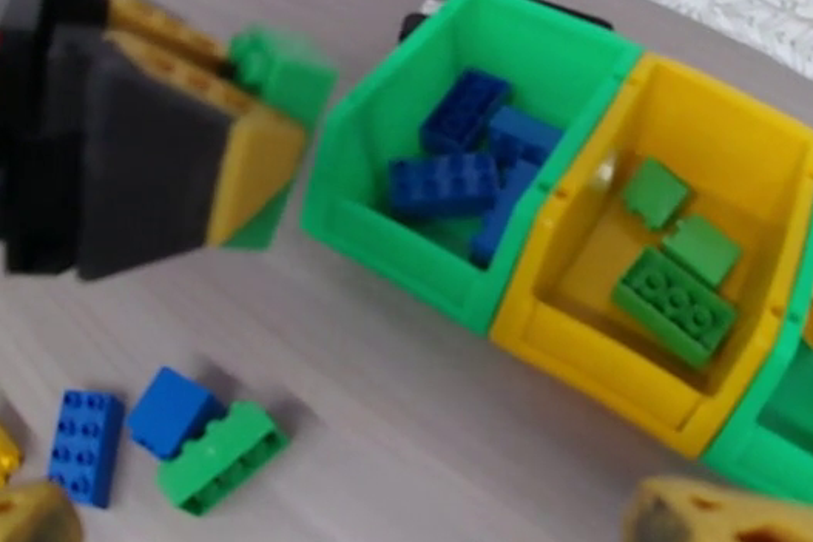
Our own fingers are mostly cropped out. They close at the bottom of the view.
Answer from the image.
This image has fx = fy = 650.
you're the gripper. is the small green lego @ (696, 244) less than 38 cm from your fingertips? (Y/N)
Y.
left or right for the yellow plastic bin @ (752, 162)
Looks like right.
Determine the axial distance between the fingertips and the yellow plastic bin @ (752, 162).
About 0.237 m, forward only.
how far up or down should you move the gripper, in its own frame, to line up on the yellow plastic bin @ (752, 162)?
The gripper should go 0.038 m down.
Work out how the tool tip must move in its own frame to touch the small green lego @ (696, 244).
It's 0.186 m right, 0.080 m down and 0.218 m forward.
